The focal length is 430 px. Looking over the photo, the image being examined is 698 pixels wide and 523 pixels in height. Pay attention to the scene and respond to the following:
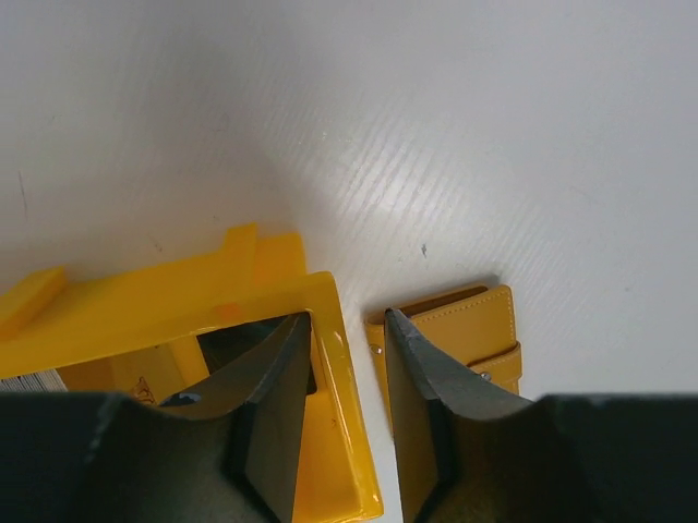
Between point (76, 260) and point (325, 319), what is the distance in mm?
131

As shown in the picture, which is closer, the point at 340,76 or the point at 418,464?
the point at 418,464

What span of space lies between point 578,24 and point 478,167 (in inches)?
2.82

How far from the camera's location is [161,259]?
0.654 feet

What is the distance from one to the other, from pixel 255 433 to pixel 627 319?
10.50 inches

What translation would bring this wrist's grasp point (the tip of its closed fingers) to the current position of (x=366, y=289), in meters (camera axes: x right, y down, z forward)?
(0.012, -0.006, 0.072)

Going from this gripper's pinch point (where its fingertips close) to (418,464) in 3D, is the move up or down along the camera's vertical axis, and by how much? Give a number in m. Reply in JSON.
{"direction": "down", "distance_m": 0.020}

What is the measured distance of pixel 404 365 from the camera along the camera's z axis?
0.326ft

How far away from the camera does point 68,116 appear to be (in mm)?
169

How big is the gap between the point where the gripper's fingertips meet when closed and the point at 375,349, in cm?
8.5

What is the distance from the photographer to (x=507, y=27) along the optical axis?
17.8cm

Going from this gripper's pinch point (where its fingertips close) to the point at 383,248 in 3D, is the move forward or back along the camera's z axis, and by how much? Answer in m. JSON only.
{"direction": "forward", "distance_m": 0.064}

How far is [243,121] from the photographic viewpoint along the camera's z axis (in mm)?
179

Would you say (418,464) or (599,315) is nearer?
(418,464)

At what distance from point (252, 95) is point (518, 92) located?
0.117m

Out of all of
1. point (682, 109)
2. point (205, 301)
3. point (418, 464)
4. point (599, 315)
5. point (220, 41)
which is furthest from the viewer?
point (599, 315)

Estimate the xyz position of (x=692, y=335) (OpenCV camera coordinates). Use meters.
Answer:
(0.225, 0.044, 0.273)

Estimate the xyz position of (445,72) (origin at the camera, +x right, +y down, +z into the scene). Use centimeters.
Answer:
(4.2, -8.4, 18.2)

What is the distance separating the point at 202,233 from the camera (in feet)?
0.646

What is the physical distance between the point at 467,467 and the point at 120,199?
18.3 centimetres

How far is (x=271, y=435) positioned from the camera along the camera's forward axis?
3.13 inches

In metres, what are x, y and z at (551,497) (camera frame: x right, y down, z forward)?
(0.017, 0.019, 0.034)

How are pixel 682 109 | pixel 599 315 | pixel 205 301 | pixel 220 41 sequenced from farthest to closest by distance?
pixel 599 315 > pixel 682 109 > pixel 220 41 > pixel 205 301

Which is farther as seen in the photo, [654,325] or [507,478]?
[654,325]

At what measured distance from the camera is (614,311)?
25.3 centimetres

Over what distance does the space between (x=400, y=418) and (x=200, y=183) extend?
0.135m

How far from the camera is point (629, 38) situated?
0.617 feet
